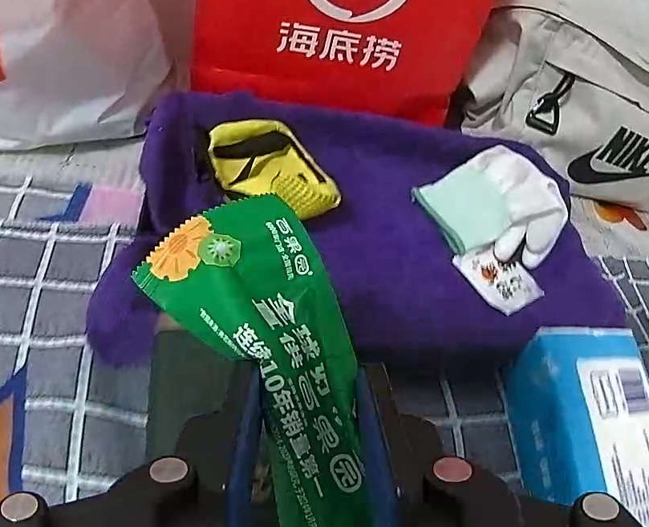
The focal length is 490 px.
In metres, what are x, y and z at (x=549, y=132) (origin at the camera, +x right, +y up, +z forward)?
(0.211, 0.120, 0.414)

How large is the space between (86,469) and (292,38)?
32.2 centimetres

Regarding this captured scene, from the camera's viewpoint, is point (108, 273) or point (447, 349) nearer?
point (108, 273)

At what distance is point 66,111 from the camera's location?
304 millimetres

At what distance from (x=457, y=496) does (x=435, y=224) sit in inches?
12.76

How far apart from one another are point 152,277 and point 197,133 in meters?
0.254

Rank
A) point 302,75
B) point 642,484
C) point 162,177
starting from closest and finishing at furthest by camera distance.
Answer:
point 642,484, point 162,177, point 302,75

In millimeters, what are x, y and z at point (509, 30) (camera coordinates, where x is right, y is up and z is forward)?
(170, 210, 389)

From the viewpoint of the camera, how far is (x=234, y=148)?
1.122 feet

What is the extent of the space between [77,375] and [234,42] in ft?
0.871

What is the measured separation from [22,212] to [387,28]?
300 millimetres

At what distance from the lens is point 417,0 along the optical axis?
0.327 m

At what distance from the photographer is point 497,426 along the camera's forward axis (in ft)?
0.937

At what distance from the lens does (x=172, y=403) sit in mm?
189

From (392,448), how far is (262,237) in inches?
2.64

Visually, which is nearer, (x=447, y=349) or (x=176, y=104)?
(x=447, y=349)

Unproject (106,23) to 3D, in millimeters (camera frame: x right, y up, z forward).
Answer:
(-144, 159, 276)

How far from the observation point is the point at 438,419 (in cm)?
27.8

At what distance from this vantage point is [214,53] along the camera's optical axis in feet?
1.170

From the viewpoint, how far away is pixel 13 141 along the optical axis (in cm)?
30.7

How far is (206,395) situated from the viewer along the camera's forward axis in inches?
7.63

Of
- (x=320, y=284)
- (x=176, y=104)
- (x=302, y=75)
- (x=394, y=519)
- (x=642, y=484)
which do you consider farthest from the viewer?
(x=302, y=75)

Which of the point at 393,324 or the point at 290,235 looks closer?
the point at 290,235
